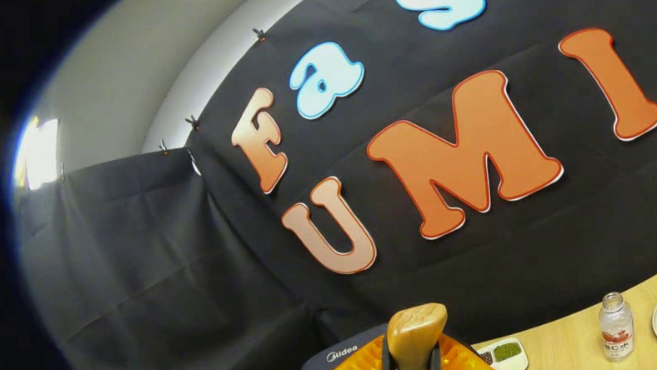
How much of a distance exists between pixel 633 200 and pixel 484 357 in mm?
592

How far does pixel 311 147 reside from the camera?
0.753m

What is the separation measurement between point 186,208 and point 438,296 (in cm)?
98.6

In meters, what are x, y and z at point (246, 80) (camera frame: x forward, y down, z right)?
(0.889, -0.434, -0.330)

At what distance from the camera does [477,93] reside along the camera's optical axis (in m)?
0.472

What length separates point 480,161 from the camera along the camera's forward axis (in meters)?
0.493

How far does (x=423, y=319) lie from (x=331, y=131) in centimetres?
65.5

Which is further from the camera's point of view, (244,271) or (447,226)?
(244,271)

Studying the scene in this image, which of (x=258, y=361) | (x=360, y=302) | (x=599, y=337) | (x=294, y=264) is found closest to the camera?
(x=599, y=337)

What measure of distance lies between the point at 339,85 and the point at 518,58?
0.445 meters

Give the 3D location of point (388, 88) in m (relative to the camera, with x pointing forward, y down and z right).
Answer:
(0.592, -0.265, 0.129)

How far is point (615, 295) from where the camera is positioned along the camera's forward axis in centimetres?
18.5

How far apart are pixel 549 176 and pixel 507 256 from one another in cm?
23.9

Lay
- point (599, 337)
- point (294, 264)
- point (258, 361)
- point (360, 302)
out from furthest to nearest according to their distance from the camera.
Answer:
1. point (294, 264)
2. point (360, 302)
3. point (258, 361)
4. point (599, 337)

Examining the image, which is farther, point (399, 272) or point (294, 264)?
point (294, 264)

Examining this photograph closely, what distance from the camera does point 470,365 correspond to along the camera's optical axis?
2.82 inches

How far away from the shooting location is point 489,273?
52.6 centimetres

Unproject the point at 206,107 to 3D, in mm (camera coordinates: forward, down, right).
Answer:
(1062, -396, -572)

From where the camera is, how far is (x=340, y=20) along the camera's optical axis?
2.106 feet

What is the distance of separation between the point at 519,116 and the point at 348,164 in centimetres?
43.4

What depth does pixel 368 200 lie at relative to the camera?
67.7cm

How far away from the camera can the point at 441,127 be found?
53.3cm

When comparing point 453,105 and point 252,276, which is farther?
point 252,276
